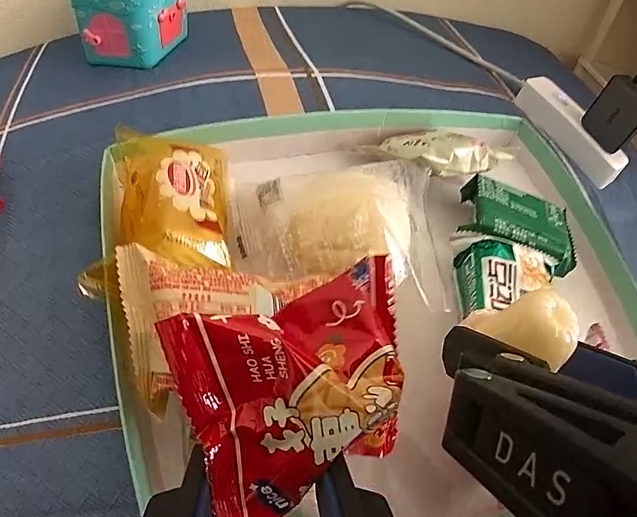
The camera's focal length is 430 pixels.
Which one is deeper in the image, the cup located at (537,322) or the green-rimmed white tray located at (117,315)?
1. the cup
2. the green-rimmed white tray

2

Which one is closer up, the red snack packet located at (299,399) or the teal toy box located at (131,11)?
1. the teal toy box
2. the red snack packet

2

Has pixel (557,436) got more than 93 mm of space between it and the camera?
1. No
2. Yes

1

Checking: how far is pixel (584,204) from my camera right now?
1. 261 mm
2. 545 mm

1

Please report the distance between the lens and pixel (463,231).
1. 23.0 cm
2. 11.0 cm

1

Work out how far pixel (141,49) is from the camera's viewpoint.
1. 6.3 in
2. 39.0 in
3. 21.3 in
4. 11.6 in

4

